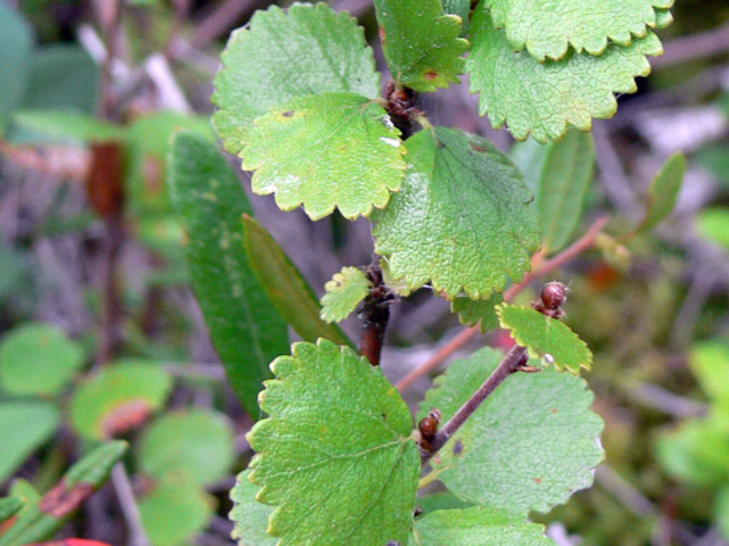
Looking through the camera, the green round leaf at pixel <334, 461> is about 15.8 cm away.
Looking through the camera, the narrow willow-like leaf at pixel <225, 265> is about 21.1 cm away.
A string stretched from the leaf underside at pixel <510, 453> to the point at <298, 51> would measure 6.0 cm.
